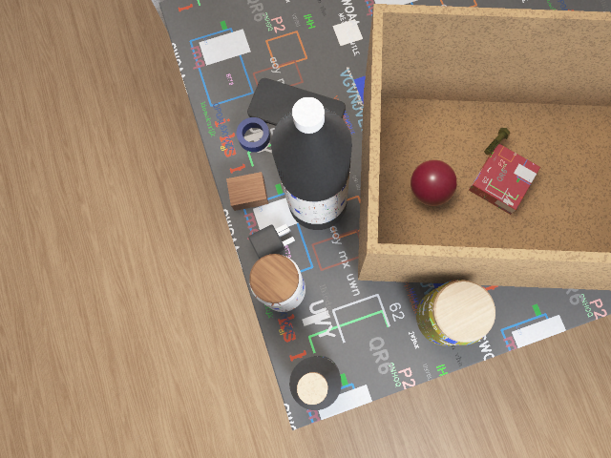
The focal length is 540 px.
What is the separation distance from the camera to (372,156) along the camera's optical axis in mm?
588

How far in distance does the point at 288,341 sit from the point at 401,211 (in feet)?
0.826

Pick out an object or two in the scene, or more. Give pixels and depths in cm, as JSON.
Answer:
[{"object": "jar", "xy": [455, 313], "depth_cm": 63.4}, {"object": "plug", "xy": [269, 240], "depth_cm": 76.3}, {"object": "ball", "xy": [433, 182], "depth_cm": 73.6}, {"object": "bolt", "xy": [497, 140], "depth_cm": 77.4}]

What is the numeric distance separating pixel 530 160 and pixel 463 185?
0.112 meters

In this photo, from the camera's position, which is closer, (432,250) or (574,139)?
(432,250)

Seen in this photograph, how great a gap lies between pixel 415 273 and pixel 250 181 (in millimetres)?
276

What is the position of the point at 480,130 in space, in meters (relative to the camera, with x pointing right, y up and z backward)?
(0.272, 0.153, -0.817)

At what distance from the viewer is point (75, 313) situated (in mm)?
1405

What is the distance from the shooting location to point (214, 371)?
1.354 meters

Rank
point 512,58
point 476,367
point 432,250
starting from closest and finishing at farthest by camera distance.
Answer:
1. point 432,250
2. point 512,58
3. point 476,367

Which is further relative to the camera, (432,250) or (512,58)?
(512,58)

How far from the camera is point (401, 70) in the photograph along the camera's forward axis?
2.467 ft

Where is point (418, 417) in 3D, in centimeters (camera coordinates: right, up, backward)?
(27.8, -46.3, -130.3)

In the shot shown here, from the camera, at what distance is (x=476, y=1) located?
871 mm

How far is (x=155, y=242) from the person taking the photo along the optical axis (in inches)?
56.55

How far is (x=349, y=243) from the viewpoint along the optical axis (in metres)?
0.791

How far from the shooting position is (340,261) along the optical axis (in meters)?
0.786

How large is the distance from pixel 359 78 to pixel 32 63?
1149 millimetres
